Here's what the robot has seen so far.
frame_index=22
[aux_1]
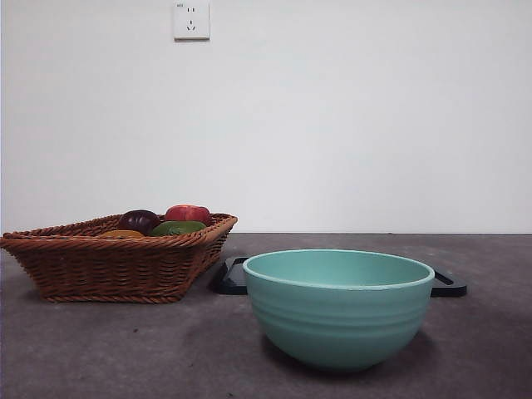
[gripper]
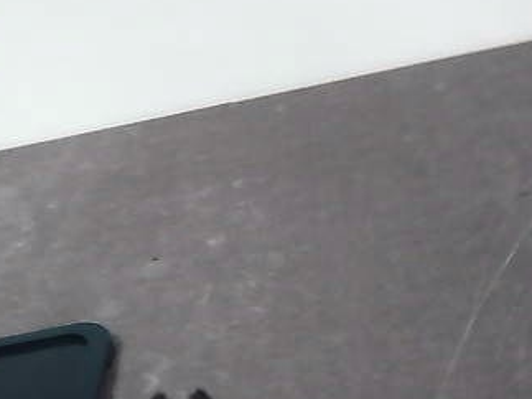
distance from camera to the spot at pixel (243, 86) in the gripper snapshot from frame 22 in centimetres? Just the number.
70.4
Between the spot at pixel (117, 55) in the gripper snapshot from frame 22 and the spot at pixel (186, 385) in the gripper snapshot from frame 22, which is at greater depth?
spot at pixel (117, 55) in the gripper snapshot from frame 22
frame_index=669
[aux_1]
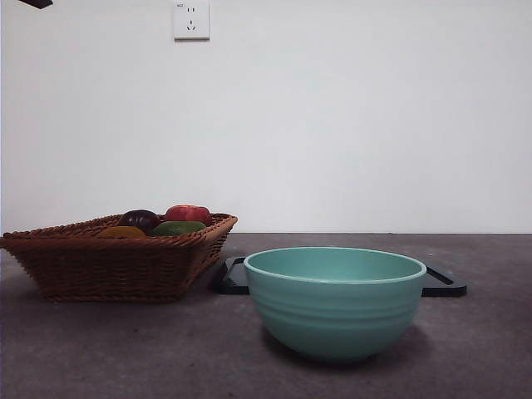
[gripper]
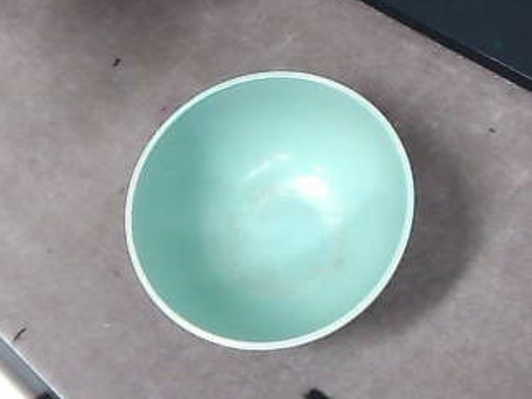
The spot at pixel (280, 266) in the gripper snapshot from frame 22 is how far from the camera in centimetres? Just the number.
43.7
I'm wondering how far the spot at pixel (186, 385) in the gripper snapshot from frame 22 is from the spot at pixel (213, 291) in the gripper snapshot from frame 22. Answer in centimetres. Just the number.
8.2
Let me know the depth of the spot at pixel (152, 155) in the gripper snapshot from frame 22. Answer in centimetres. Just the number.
63.9
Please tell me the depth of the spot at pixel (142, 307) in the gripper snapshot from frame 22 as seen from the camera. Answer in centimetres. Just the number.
42.3
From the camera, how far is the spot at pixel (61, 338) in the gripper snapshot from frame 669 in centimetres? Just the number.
36.7
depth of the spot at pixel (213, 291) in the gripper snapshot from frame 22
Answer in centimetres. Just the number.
42.5
